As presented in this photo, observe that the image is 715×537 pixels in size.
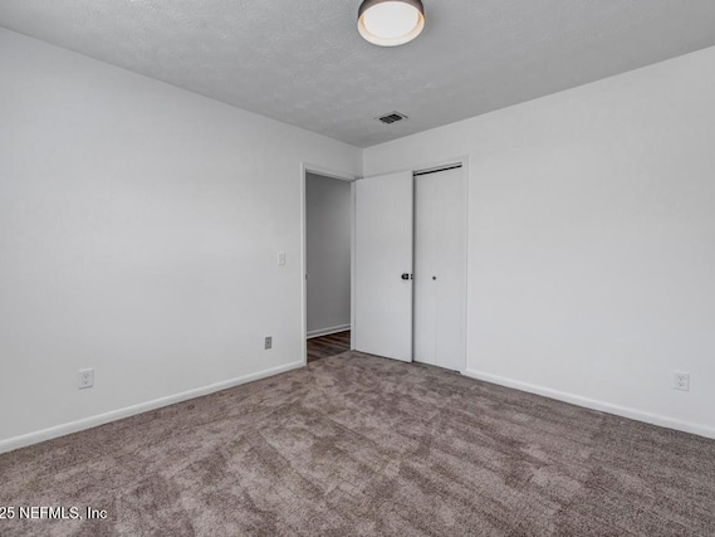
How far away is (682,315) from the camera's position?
2.28m

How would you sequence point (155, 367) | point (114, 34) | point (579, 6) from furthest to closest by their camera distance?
point (155, 367) → point (114, 34) → point (579, 6)

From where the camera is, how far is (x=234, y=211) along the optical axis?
3210mm

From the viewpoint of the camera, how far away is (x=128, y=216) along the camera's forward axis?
8.58ft

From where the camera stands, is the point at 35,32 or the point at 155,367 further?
the point at 155,367

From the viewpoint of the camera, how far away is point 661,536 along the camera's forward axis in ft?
4.69

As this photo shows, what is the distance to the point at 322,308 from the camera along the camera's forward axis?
542 cm

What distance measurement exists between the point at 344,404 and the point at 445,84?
2639 mm

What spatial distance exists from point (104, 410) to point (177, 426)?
0.56 metres

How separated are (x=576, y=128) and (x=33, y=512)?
13.4ft

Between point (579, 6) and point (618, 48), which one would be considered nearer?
point (579, 6)

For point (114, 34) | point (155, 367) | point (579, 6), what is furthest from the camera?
point (155, 367)

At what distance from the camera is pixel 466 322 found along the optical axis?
3.39 metres

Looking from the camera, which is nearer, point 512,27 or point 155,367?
point 512,27

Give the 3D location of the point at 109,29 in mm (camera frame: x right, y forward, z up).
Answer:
(-1469, 2119, 1420)

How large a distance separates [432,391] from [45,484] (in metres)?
2.56

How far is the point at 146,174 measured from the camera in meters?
2.69

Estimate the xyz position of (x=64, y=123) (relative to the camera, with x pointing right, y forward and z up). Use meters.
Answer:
(-1.92, 2.35, 0.95)

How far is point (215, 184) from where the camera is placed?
121 inches

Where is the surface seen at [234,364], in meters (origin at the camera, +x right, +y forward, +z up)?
(-1.12, 3.22, -0.87)

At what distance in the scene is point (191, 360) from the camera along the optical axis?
9.70 feet

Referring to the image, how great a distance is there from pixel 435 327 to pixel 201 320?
2325mm

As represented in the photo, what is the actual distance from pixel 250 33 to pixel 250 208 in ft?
4.97
